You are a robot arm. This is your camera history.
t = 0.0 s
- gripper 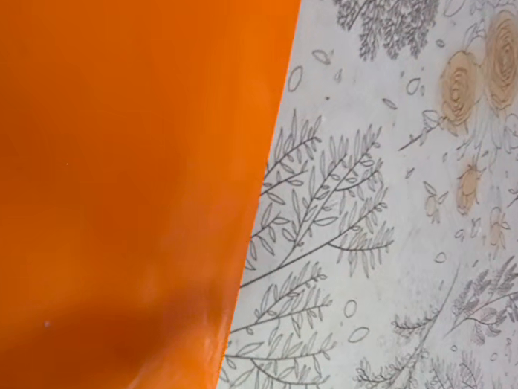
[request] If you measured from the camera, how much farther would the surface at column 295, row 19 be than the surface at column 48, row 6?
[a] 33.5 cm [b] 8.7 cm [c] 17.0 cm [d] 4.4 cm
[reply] d
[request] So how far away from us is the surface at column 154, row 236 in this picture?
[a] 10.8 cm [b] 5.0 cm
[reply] a
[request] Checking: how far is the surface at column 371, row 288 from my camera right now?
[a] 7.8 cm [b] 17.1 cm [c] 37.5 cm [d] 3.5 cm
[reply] b
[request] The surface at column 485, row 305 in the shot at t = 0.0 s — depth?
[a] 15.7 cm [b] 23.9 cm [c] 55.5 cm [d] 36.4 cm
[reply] b
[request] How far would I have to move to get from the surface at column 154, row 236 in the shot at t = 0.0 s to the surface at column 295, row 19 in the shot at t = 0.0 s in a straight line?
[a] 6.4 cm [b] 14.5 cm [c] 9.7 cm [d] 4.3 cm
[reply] a
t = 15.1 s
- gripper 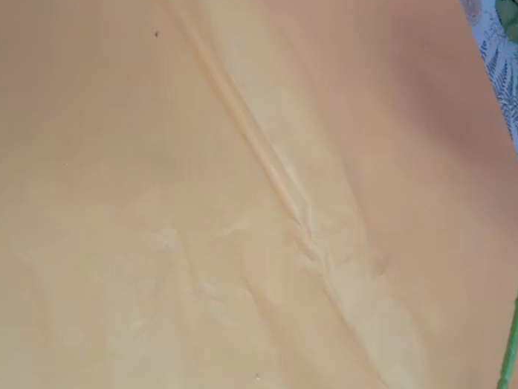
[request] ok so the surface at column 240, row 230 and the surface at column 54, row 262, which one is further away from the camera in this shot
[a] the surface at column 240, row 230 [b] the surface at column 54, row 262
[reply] a
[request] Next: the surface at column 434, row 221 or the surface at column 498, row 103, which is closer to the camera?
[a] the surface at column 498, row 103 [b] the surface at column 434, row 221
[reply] b
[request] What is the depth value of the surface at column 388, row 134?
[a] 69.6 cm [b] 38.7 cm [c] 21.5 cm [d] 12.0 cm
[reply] b
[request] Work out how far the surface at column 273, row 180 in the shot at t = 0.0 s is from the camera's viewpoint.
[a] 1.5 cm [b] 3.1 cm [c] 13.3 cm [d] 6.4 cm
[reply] c
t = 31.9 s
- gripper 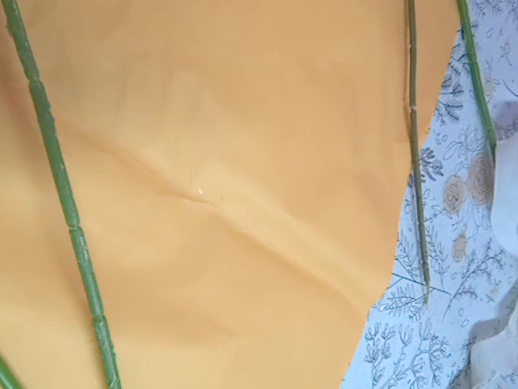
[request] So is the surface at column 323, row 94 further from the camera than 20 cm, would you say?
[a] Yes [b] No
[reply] a
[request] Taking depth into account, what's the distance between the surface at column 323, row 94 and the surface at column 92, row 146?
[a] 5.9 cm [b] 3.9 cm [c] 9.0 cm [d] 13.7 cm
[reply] d
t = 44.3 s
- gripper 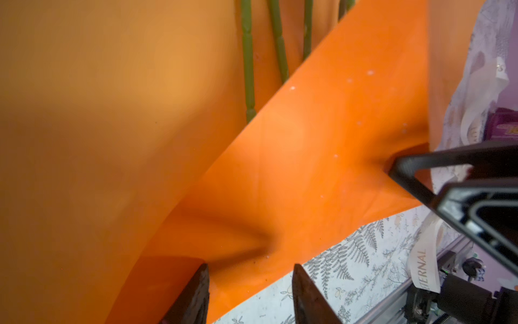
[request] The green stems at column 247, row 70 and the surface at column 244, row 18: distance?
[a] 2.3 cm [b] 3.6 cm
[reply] a
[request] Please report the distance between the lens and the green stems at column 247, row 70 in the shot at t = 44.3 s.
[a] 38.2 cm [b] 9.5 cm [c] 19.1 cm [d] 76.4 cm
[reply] b
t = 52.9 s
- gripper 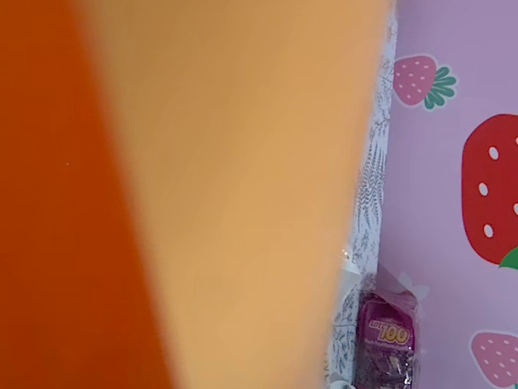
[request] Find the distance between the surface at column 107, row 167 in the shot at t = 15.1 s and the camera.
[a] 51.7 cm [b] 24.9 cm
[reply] b
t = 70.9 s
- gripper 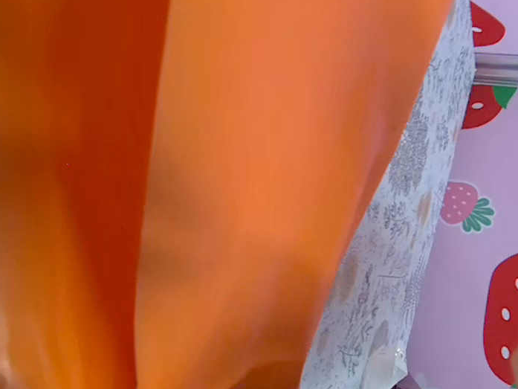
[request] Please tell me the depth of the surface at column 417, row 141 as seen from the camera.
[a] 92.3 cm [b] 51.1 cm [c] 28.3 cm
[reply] b
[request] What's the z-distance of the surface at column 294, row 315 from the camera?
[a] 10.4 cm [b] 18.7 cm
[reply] b
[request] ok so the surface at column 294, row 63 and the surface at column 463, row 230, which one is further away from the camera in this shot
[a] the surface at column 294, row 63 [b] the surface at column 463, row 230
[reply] b
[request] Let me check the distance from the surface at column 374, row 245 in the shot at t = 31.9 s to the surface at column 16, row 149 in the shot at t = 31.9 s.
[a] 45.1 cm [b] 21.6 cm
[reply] b
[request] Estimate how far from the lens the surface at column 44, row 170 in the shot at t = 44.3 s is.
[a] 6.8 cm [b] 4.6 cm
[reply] a
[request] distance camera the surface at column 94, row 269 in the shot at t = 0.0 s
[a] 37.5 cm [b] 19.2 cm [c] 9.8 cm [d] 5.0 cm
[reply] c
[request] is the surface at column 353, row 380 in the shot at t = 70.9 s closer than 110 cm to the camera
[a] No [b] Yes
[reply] b
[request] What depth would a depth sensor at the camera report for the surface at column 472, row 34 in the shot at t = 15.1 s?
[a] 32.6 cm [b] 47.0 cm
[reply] b
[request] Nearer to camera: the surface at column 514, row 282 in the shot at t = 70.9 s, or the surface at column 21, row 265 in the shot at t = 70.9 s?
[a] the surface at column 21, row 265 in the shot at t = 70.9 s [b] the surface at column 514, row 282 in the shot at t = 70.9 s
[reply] a
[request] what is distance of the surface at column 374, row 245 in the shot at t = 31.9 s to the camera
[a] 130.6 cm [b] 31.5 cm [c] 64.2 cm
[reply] b
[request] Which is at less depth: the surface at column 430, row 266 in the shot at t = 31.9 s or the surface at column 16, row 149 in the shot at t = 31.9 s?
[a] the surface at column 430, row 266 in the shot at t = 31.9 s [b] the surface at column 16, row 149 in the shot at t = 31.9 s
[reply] b
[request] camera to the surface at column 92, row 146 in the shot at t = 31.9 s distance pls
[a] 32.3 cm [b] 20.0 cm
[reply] b
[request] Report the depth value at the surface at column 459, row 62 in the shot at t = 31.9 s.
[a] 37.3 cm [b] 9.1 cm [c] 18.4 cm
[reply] a
